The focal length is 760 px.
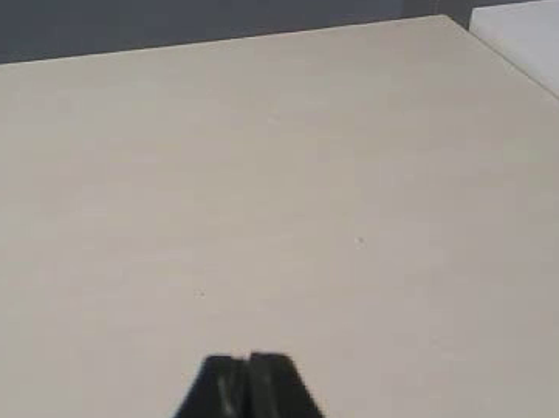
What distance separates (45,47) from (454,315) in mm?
644

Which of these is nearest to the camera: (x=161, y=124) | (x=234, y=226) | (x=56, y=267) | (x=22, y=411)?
(x=22, y=411)

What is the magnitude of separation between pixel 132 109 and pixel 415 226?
243mm

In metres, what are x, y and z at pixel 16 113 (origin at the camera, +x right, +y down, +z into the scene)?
(-0.197, -0.071, 0.565)

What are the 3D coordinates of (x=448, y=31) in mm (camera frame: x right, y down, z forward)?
(150, -158, 688)

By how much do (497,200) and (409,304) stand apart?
0.115 metres

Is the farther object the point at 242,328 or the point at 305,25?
the point at 305,25

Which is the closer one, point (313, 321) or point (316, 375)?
point (316, 375)

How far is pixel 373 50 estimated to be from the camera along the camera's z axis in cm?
65.8

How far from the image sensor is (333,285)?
1.327ft

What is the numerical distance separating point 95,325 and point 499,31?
0.459m

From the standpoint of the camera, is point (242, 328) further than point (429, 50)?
No

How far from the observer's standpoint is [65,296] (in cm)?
39.7

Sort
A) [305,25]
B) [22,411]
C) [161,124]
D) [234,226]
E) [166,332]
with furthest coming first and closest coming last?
[305,25]
[161,124]
[234,226]
[166,332]
[22,411]

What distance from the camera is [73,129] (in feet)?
1.788

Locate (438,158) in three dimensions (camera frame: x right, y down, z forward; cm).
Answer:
(10.5, -3.3, 50.9)

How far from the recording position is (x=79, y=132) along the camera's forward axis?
0.541 metres

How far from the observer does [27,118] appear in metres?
0.558

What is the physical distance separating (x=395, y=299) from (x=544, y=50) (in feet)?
1.123

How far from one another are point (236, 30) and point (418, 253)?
23.10 inches

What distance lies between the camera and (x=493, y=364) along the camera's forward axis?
1.180 feet

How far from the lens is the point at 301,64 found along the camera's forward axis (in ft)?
2.083

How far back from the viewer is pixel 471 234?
0.441 metres
